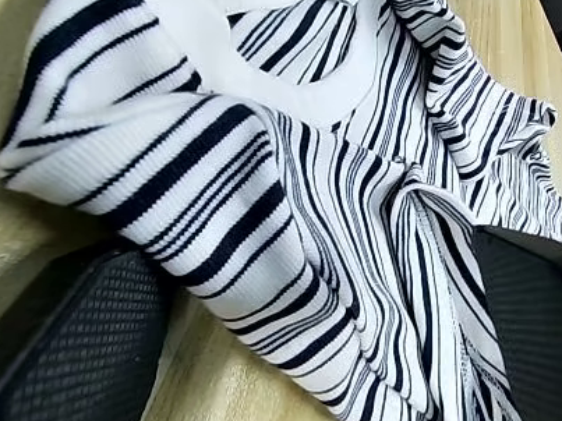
| far object the point at column 413, row 223 vs the point at column 98, row 170 | point at column 413, row 223 |
| direct distance the point at column 293, row 399–the point at column 98, row 170 (centimeters) | 7.6 |
| direct distance the point at column 140, row 219–the point at column 310, row 73 (centimeters) | 8.7 |
| depth reading for the point at column 140, row 219 (centimeters) | 7.8 |
| camera range to the point at column 223, row 18 (centimeters) | 10.6 |
